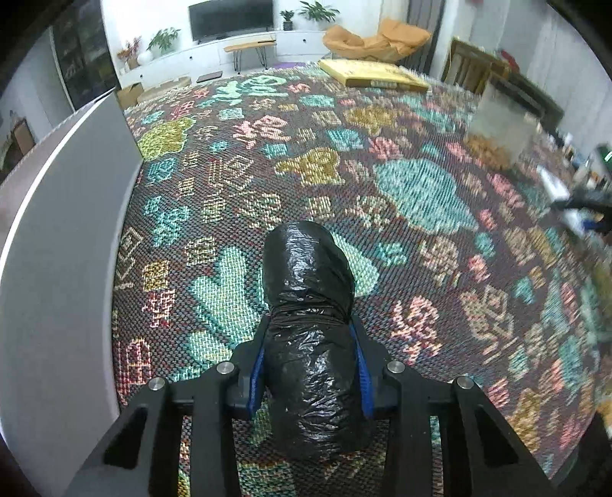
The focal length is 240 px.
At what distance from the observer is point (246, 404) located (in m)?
0.06

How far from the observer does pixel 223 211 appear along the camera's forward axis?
16.1 cm

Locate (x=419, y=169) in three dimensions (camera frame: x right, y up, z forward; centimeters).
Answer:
(10.2, 8.7, 19.1)

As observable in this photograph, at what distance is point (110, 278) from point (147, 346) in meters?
0.06

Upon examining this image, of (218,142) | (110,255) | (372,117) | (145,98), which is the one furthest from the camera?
(145,98)

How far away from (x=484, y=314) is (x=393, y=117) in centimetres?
24.9

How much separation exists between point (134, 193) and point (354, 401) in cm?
23.8

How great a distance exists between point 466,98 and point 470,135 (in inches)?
12.30

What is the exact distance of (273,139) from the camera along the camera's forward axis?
0.20 m

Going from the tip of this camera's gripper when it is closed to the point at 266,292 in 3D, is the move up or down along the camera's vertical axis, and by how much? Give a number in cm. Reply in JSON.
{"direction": "up", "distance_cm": 2.1}

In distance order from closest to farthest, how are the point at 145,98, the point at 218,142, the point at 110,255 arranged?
the point at 110,255, the point at 218,142, the point at 145,98

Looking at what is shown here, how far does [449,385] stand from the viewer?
0.218ft

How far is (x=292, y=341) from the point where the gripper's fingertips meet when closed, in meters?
0.05

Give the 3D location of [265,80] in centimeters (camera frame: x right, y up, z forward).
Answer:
(-7.3, 29.7, 29.7)

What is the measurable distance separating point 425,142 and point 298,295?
0.24 meters

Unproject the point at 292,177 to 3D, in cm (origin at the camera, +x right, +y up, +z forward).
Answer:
(-1.3, 6.7, 17.8)

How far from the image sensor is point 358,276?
0.14m

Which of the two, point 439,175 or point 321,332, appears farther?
point 439,175

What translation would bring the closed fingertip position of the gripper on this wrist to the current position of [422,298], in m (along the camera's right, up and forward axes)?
(0.070, 0.012, 0.004)

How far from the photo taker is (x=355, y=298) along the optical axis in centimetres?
13.4

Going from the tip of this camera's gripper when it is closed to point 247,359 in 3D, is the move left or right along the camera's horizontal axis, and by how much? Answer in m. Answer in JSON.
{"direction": "left", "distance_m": 0.024}

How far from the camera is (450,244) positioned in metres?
0.15

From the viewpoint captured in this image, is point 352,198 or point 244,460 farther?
point 352,198

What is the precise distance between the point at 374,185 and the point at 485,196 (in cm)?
12.7

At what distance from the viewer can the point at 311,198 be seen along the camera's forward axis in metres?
0.17

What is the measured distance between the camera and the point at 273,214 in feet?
0.53

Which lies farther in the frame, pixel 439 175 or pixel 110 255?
pixel 439 175
